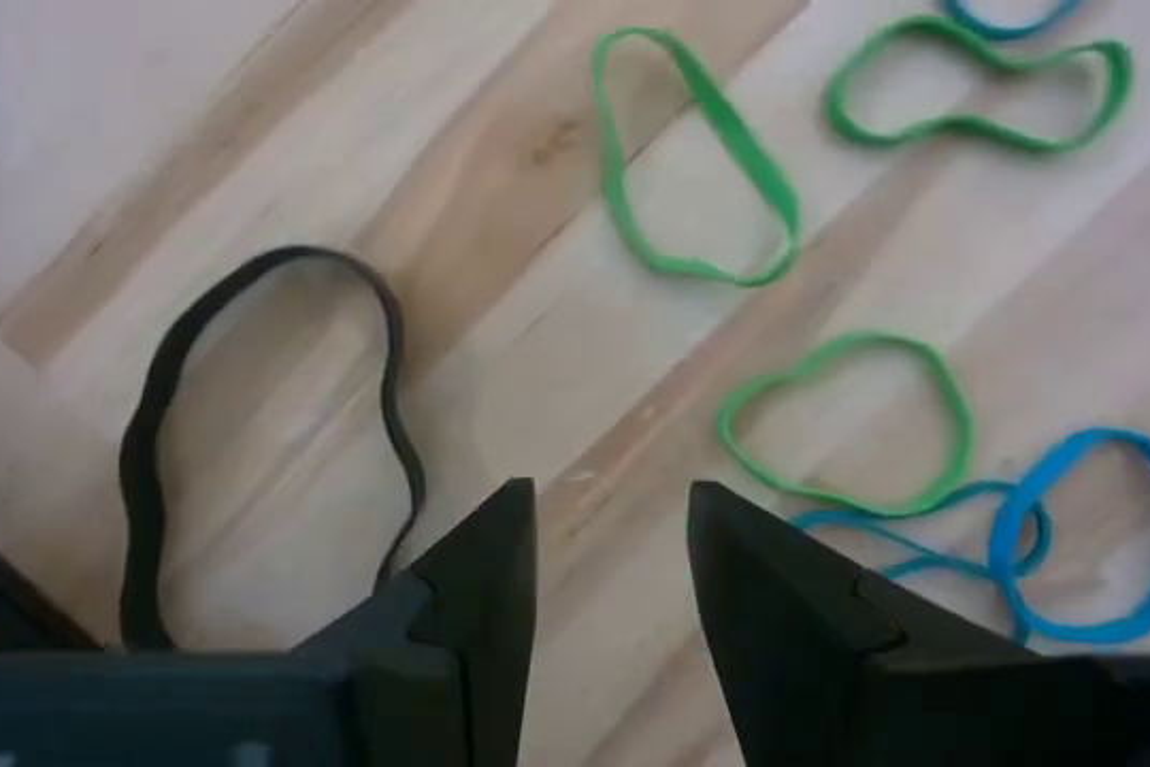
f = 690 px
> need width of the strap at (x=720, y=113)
1.6 inches
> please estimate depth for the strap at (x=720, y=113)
6.7 inches
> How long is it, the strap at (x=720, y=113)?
2.8 inches
